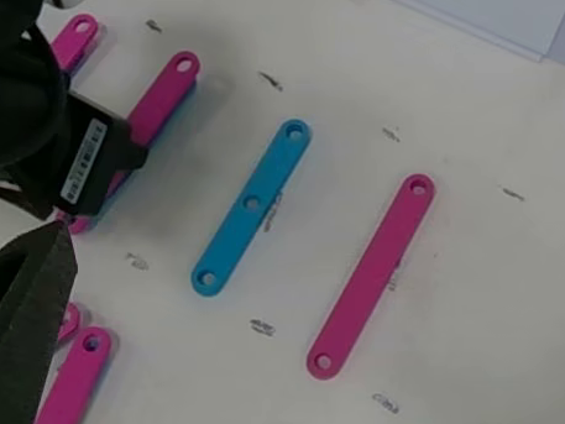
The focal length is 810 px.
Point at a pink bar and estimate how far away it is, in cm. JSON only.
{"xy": [406, 214], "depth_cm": 44.4}
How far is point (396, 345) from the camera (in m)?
0.424
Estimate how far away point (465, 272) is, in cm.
43.6
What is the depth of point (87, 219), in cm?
46.5
